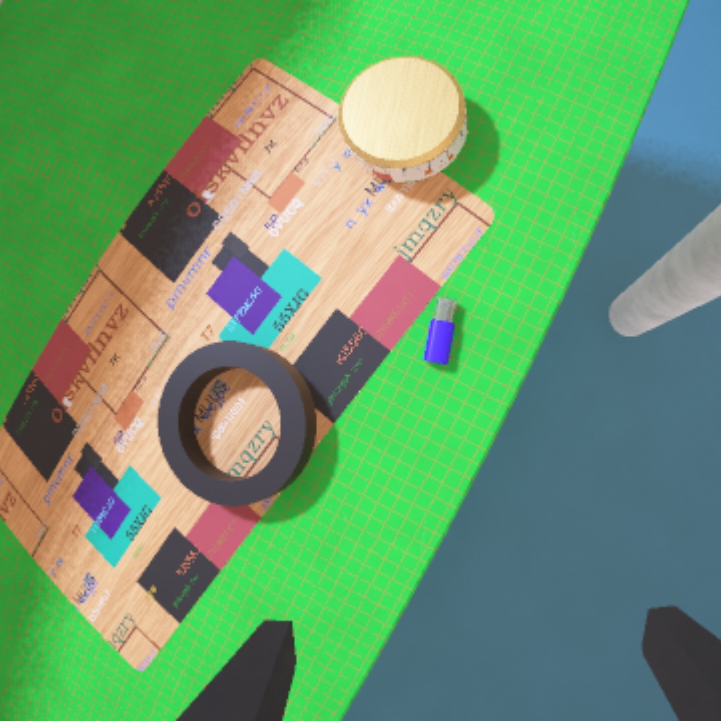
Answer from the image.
Counting only the direction the gripper points, the point at (85, 373) is ahead of the jaw tips by 33 cm.
Distance from the claw tips to the point at (573, 83) is estimated at 40 cm.
The separation between the fingertips and the roll of tape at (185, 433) measures 34 cm.
Distance from the claw tips to the can is estimated at 34 cm.
Viewed through the wrist-mounted camera, the plug is displaced vertically from the gripper's boresight by 3 cm up.
